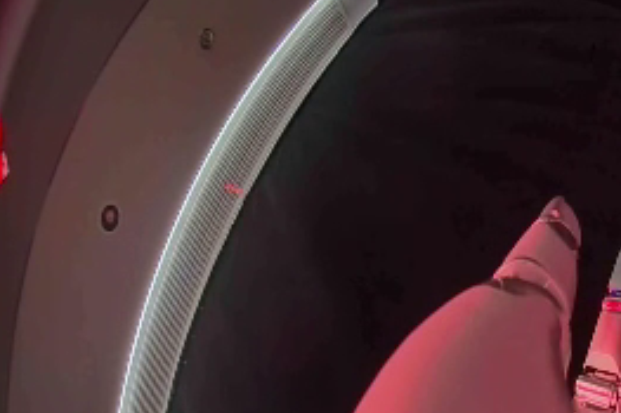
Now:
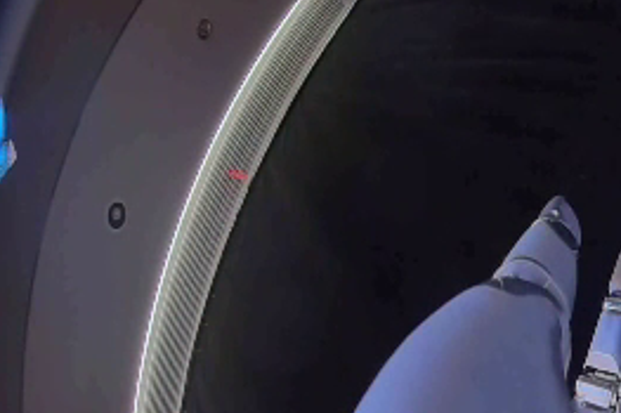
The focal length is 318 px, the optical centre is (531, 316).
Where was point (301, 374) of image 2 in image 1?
[286, 400]
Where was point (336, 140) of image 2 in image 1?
[332, 164]
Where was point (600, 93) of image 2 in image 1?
[596, 138]
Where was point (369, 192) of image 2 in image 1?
[362, 222]
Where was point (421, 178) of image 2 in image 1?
[414, 213]
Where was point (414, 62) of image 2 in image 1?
[413, 92]
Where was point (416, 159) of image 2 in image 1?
[410, 193]
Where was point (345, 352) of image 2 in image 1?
[331, 384]
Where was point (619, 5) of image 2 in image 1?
[619, 49]
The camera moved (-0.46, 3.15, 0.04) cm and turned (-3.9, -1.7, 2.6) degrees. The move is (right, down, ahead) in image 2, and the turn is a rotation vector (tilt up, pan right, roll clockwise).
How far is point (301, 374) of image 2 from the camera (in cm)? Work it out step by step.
Same point in image 1: (286, 400)
Lens distortion: too large to triangulate
Depth by eye ~ 63.0 cm
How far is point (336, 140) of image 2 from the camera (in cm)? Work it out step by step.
Same point in image 1: (332, 164)
Lens distortion: too large to triangulate
Depth by eye ~ 79.7 cm
